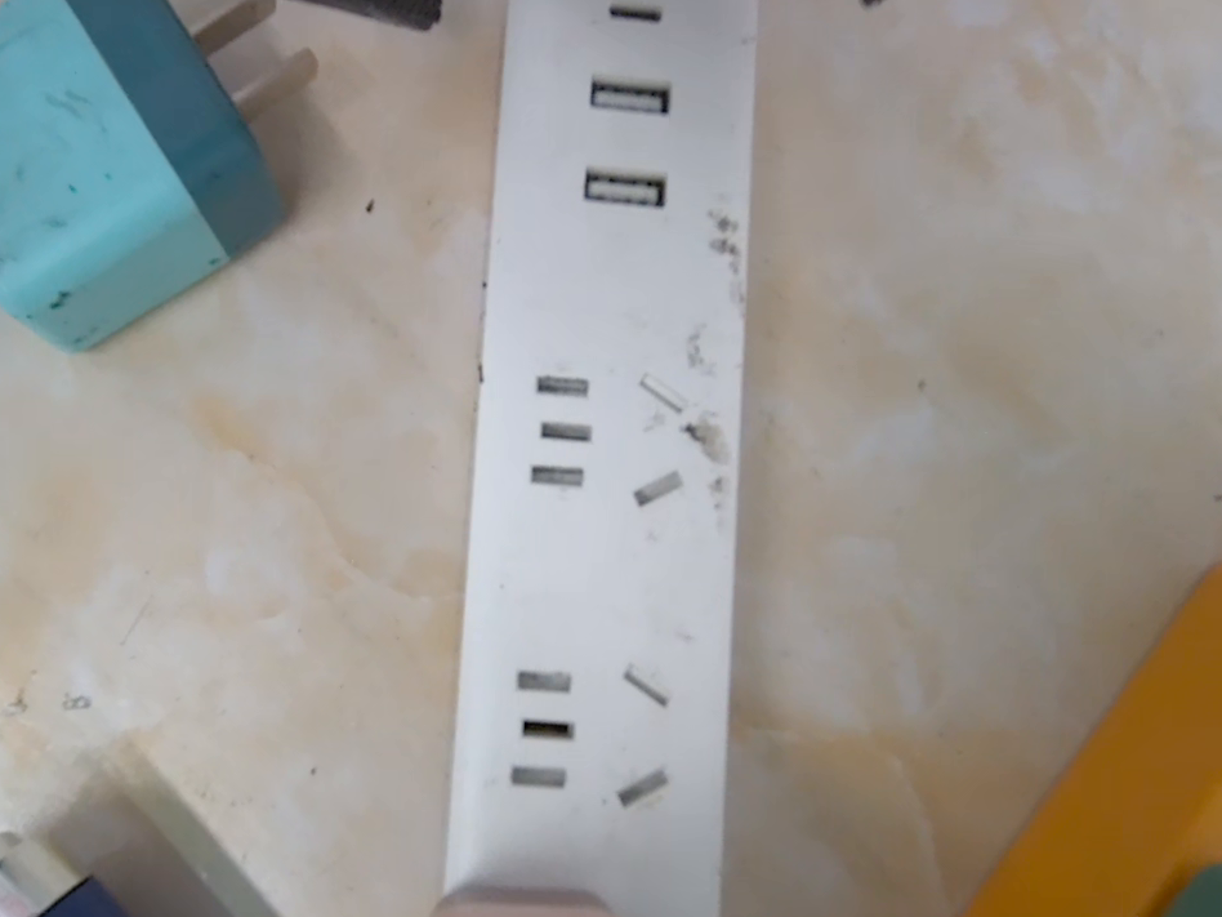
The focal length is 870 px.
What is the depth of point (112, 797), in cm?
14.4
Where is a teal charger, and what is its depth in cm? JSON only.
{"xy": [68, 123], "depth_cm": 12.7}
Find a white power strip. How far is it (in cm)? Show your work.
Position in the image: (609, 391)
Edge pixels: (477, 426), (741, 438)
Span in pixels = √((741 - 477)² + (438 - 426)²) = 264 px
True span ≈ 4.0 cm
Distance = focal length · true span / span in pixels = 870 · 4.0 / 264 = 13.2 cm
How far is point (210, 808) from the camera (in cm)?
14.5
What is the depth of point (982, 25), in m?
0.168
